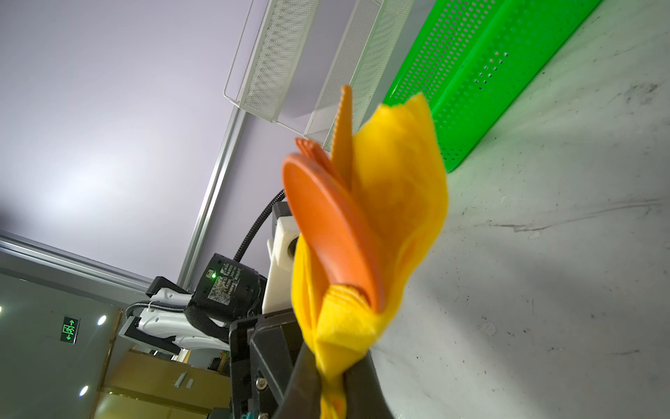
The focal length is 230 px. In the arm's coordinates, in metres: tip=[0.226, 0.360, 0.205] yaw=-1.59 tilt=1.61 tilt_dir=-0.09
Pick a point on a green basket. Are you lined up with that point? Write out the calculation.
Green basket: at (485, 44)
Spot straight below the gripper: below the image
Offset right in the image ≈ 0.189 m
Offset up in the image ≈ 0.208 m
Image right, in the arm's axes = (cos(yaw), sin(yaw)) = (cos(-1.59), sin(-1.59)) = (-0.019, -1.000)
Image up, in the arm's axes = (-sin(yaw), cos(yaw)) = (1.000, -0.019)
Move = offset right × image right + offset up × image up = 0.189 × (-0.019, -1.000) + 0.208 × (1.000, -0.019) = (0.204, -0.193) m
Goal = tip + move = (0.226, 0.360) + (0.204, -0.193) = (0.430, 0.167) m
Length of the move = √(0.204² + (-0.193)²) = 0.281 m
Lined up (within 0.02 m)? 0.281 ≥ 0.02, so no
